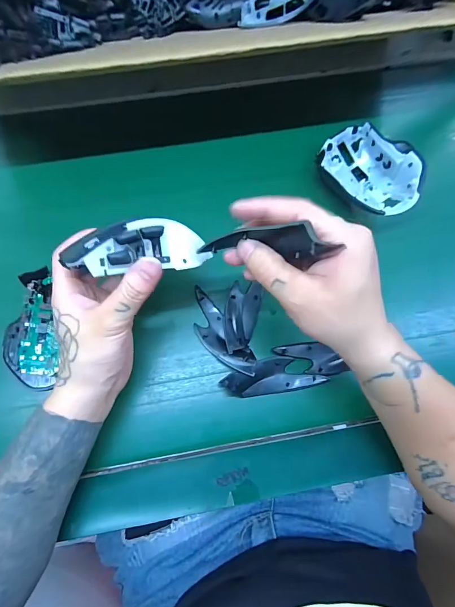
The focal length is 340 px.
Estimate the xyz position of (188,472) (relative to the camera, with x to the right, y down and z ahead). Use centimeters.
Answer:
(-3.7, 16.5, 30.1)

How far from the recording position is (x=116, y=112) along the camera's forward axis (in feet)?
2.064

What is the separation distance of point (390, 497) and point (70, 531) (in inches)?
14.86

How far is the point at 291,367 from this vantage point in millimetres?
333

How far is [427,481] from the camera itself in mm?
266

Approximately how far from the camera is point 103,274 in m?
0.234

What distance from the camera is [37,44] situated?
31.1cm

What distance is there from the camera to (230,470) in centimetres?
30.2

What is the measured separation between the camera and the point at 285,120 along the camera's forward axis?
0.760 m

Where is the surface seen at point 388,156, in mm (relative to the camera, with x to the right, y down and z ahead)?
(162, -142, 375)

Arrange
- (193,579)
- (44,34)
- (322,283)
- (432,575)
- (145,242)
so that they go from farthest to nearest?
(432,575), (193,579), (44,34), (145,242), (322,283)

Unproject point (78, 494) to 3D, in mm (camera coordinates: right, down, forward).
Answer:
(-135, 176, 279)

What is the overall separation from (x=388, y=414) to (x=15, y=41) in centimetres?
42.2

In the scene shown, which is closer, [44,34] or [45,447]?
[45,447]

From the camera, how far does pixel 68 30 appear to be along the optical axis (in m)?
0.332

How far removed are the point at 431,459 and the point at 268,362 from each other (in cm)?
15.4

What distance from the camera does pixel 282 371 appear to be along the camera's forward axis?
33.2cm

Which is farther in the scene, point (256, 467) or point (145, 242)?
point (256, 467)

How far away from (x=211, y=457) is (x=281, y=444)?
6.9cm

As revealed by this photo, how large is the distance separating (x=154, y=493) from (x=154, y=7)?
1.618 ft

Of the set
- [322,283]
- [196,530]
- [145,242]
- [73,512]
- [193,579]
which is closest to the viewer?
[322,283]

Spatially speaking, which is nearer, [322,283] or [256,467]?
[322,283]

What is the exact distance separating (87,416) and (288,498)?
30.7cm
